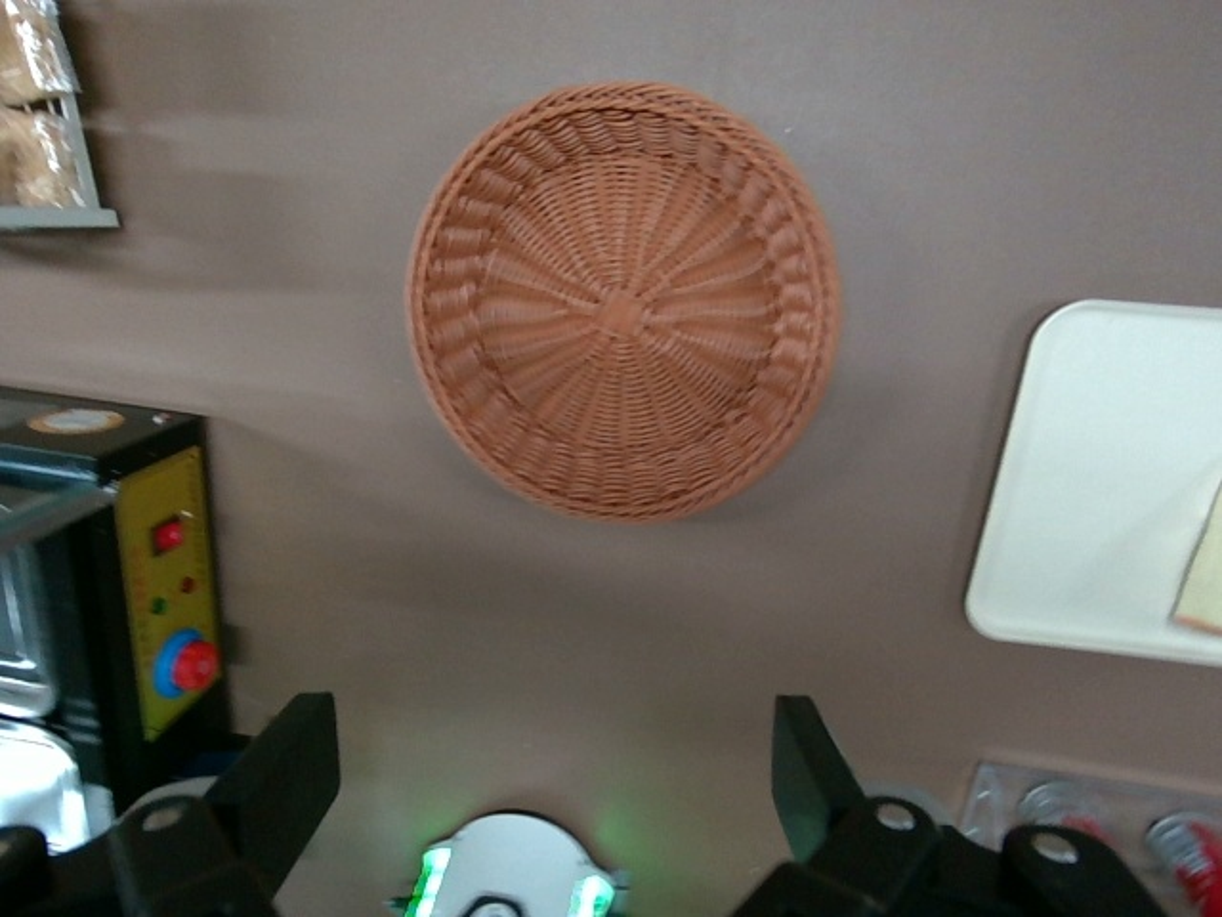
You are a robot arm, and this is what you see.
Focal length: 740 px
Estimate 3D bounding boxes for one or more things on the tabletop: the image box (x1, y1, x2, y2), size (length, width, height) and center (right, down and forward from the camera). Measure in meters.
- brown wicker basket: [409, 82, 840, 522]; [0.283, 0.282, 0.061]; [0.005, -0.101, 0.526] m

